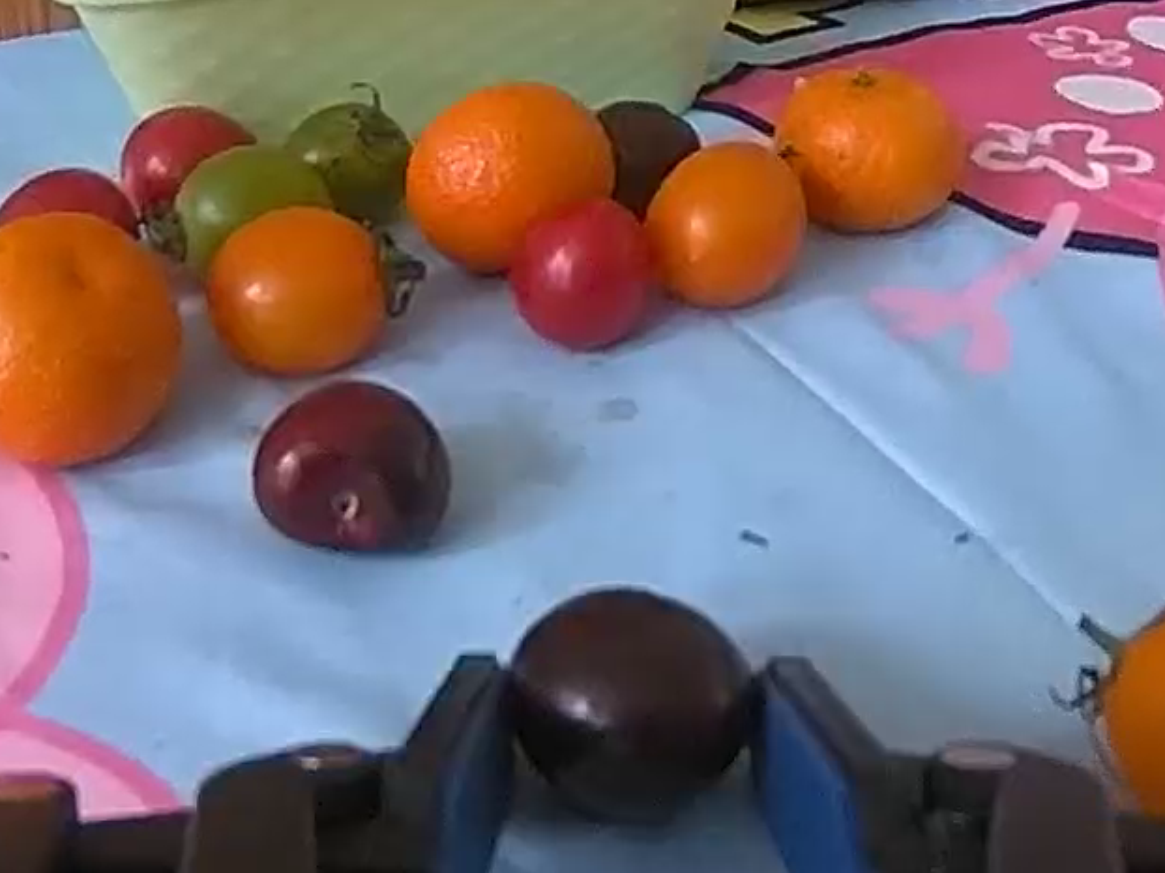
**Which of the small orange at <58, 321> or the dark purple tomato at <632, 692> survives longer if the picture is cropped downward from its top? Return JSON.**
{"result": "the dark purple tomato"}

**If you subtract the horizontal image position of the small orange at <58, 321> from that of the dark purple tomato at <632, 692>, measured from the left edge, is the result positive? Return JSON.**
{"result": "yes"}

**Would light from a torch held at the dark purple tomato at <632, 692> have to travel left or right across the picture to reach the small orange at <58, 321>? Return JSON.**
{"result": "left"}

